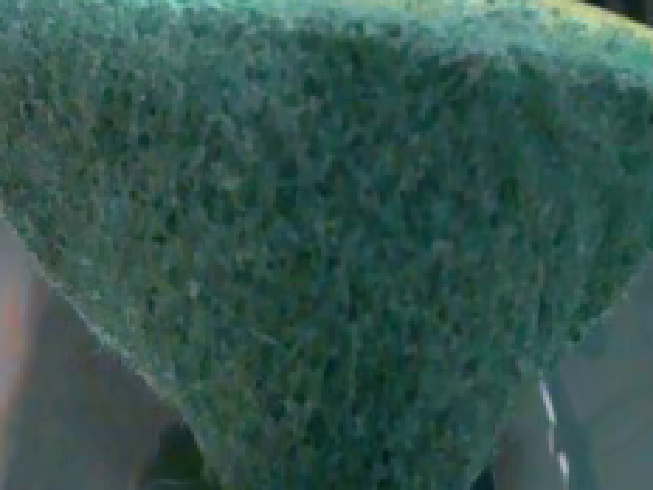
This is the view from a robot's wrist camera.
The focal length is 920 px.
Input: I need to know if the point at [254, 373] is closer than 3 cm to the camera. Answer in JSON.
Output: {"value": false}
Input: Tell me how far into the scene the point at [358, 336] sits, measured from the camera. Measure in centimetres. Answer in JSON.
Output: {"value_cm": 7}
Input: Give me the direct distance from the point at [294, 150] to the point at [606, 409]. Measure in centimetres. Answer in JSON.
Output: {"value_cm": 8}
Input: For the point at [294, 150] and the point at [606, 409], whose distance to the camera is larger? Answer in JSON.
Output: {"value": "point at [606, 409]"}
